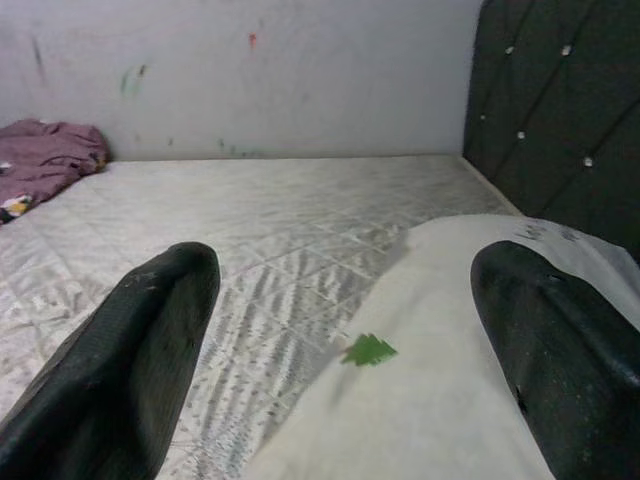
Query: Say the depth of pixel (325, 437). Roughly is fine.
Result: 29 cm.
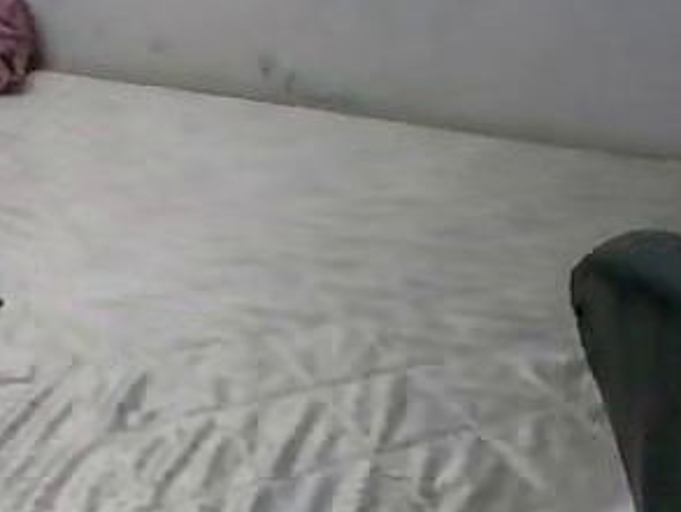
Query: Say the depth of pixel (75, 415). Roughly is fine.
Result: 77 cm.
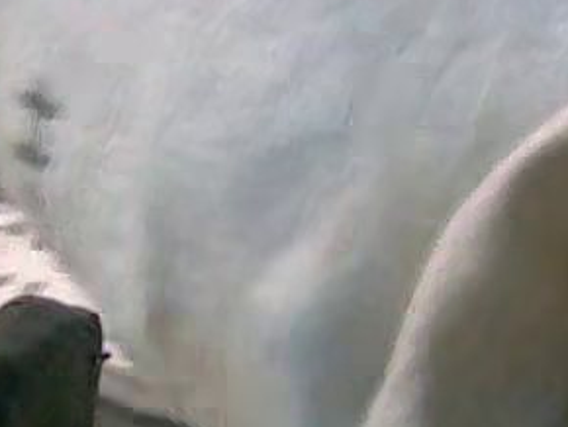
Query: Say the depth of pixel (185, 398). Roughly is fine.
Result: 12 cm.
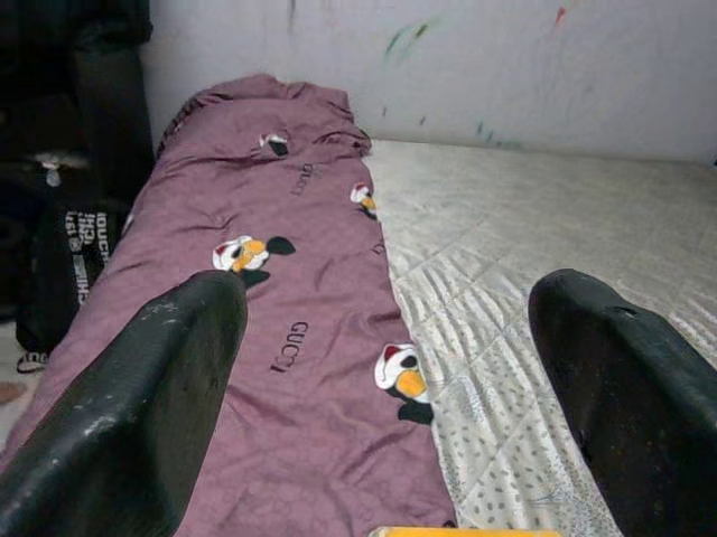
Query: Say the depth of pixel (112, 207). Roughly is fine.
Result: 100 cm.
